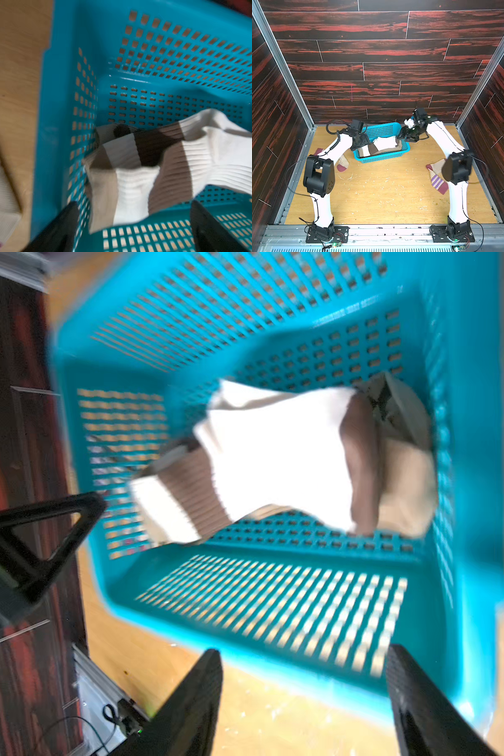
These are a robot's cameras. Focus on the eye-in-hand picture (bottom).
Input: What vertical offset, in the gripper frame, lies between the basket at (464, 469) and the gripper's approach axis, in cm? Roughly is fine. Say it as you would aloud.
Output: Five centimetres up.
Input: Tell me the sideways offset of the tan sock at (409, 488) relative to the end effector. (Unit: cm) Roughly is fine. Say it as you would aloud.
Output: Six centimetres to the right.
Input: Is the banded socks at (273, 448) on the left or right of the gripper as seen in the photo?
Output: Left.
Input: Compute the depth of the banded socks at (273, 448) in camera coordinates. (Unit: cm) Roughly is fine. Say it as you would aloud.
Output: Twenty centimetres.
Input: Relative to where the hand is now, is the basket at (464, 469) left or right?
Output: Right.
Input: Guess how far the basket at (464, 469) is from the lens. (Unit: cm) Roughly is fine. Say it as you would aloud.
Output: Eleven centimetres.
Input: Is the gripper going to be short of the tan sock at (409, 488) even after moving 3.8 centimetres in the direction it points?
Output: Yes.
